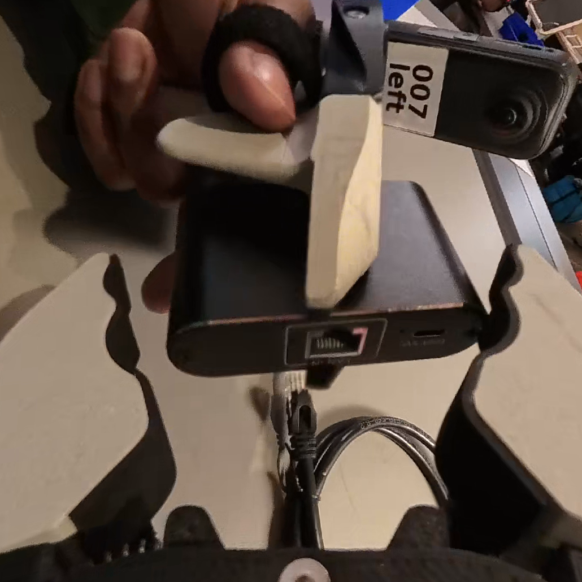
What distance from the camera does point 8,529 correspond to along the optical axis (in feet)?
0.20

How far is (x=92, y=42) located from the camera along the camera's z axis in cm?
19.3

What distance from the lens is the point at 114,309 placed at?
0.329 feet

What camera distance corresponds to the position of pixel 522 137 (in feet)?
0.62

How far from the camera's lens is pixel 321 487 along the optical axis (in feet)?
0.66

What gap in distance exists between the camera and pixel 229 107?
133 millimetres

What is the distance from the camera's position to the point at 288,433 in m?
0.21

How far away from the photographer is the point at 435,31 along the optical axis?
7.52 inches
